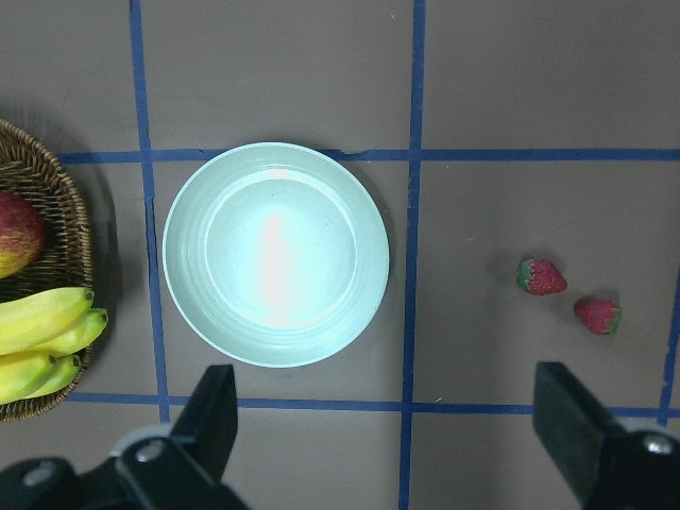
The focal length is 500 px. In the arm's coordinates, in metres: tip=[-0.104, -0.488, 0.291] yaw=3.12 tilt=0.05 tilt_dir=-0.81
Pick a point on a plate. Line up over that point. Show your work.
Plate: pixel (277, 252)
Going straight down, the gripper lands at: (380, 244)
Offset right in the image ≈ -0.091 m
Offset up in the image ≈ -0.007 m
Image right, in the arm's axes = (cos(yaw), sin(yaw)) = (cos(3.12), sin(3.12)) = (-1.000, 0.022)
Image up, in the arm's axes = (-sin(yaw), cos(yaw)) = (-0.022, -1.000)
Move = offset right · image right + offset up · image up = -0.091 · (-1.000, 0.022) + (-0.007) · (-0.022, -1.000) = (0.091, 0.005) m
Goal = tip + move = (-0.104, -0.488) + (0.091, 0.005) = (-0.013, -0.483) m
Length of the move = √(0.091² + 0.005²) = 0.091 m
Lined up to begin with (within 0.02 m)? 0.091 ≥ 0.02, so no
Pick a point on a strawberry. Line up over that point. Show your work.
Strawberry: pixel (539, 276)
Going straight down, the gripper lands at: (380, 244)
Offset right in the image ≈ 0.132 m
Offset up in the image ≈ -0.026 m
Image right, in the arm's axes = (cos(yaw), sin(yaw)) = (cos(3.12), sin(3.12)) = (-1.000, 0.022)
Image up, in the arm's axes = (-sin(yaw), cos(yaw)) = (-0.022, -1.000)
Move = offset right · image right + offset up · image up = 0.132 · (-1.000, 0.022) + (-0.026) · (-0.022, -1.000) = (-0.131, 0.029) m
Goal = tip + move = (-0.104, -0.488) + (-0.131, 0.029) = (-0.235, -0.459) m
Length of the move = √((-0.131)² + 0.029²) = 0.134 m
Lined up to begin with (within 0.02 m)? 0.134 ≥ 0.02, so no
